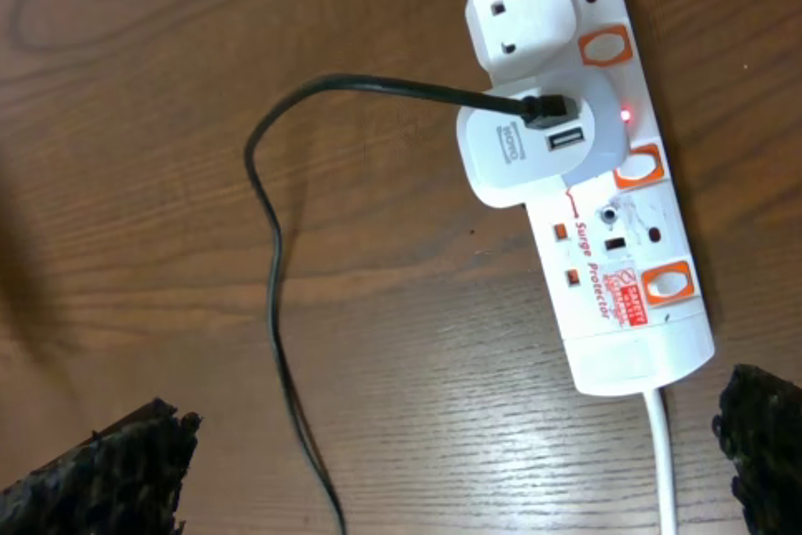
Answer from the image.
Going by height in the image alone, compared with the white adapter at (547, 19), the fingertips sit lower.
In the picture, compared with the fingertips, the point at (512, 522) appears lower.
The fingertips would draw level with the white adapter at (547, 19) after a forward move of 18.3 centimeters.
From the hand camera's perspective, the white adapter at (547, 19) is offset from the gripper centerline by 5.9 centimeters up.
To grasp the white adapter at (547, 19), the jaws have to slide right.
